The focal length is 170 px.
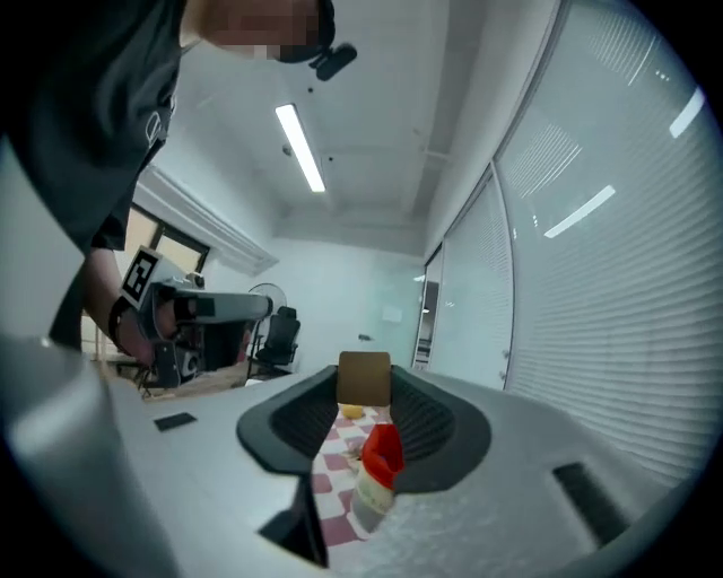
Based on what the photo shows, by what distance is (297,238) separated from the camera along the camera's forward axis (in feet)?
10.645

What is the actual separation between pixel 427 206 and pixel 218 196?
3461mm

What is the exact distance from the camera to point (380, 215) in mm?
3180

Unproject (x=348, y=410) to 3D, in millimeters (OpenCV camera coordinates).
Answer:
(-58, 523, 604)

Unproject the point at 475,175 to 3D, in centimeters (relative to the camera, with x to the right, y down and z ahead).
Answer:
(89.8, -86.8, 107.3)

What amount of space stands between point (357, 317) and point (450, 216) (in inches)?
75.71

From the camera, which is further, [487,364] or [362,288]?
[362,288]

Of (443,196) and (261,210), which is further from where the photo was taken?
(261,210)

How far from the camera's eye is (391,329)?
8.364ft

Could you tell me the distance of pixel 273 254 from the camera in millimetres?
3216

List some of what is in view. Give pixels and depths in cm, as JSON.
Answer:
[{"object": "black office chair", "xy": [280, 332], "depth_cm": 261.0}]

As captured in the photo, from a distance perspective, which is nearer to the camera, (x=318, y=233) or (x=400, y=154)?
(x=400, y=154)

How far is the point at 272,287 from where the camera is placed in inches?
79.86

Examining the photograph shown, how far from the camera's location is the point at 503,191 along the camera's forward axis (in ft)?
2.460

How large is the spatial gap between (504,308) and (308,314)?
2.681 metres

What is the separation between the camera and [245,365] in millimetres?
2474

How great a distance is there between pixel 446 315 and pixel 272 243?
11.270 ft

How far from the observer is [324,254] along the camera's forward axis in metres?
3.058
